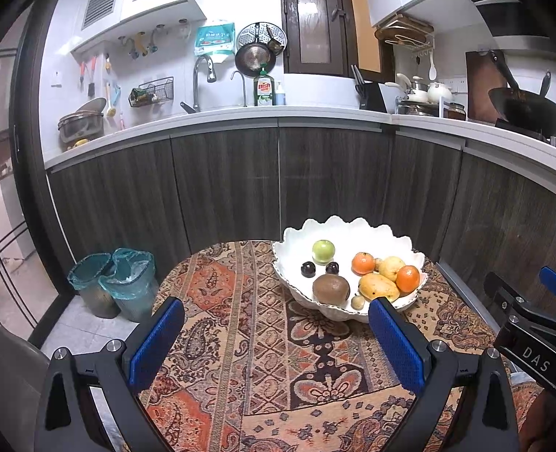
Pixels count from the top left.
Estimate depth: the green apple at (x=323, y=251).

43 cm

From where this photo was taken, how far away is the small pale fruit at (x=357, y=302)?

33 cm

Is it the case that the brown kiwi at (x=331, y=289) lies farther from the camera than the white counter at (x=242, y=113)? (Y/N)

N

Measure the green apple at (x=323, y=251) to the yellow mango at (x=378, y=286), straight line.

13 cm

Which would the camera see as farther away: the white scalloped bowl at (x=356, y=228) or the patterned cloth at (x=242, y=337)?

The white scalloped bowl

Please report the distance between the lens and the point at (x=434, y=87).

81 cm

